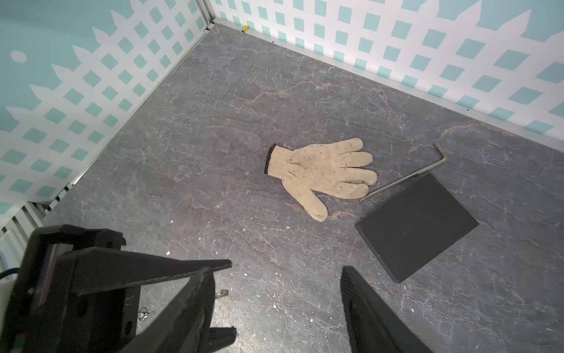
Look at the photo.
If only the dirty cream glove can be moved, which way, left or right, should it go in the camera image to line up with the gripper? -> Left
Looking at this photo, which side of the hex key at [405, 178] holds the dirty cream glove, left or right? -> Left
